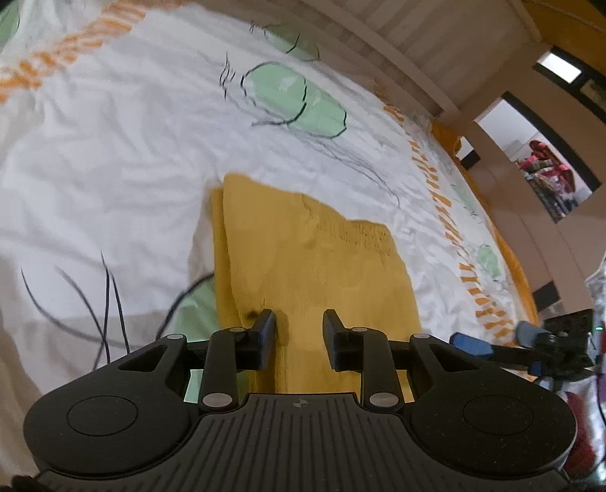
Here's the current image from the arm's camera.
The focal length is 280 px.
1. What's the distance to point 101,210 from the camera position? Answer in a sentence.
Point 101,210 appears at a camera distance of 18.2 cm.
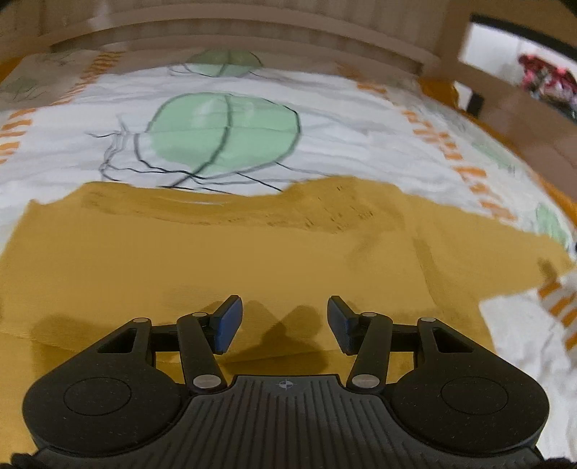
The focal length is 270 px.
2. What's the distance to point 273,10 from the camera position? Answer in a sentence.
Point 273,10 appears at a camera distance of 75.5 cm.
